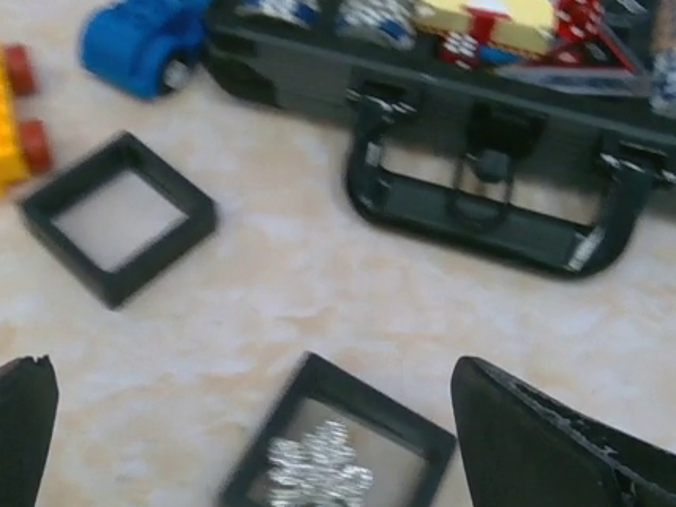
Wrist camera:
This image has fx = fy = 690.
1. Need to know if point (360, 354) is further from the camera than point (476, 390).
yes
2. If I drew a straight line from point (82, 163) to point (597, 225), how long would it be (meters)?
roughly 0.247 m
3. From the camera's point of view, is point (82, 163) or point (484, 496) farther away?
point (82, 163)
4. Along the viewing direction, how far away is point (356, 139) (meters)?
roughly 0.337 m
5. How far does point (232, 176) lie from the point of view of this shot (meters)?
roughly 0.359 m
6. Guess how far point (597, 225) is from the lens. I need it in meters.
roughly 0.329 m
7. If I drew a straight line from point (484, 496) to point (356, 139), how long would it be (meters)?
roughly 0.232 m
